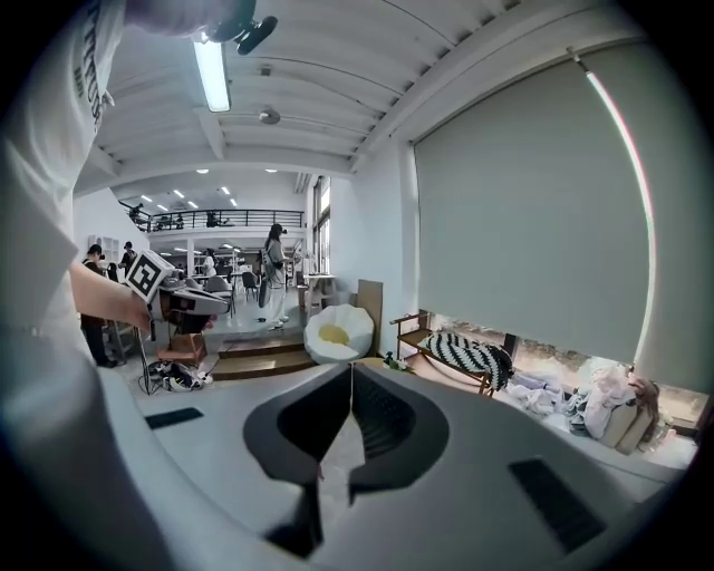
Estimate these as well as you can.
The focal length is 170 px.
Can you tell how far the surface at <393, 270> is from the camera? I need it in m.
1.73

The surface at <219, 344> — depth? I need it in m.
1.96

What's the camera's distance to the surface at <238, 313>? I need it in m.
2.95

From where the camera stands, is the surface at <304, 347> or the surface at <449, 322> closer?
surface at <449, 322>

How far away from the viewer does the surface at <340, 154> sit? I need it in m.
2.27

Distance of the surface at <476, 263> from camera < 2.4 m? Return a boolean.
true

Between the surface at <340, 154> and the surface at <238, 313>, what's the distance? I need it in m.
3.43

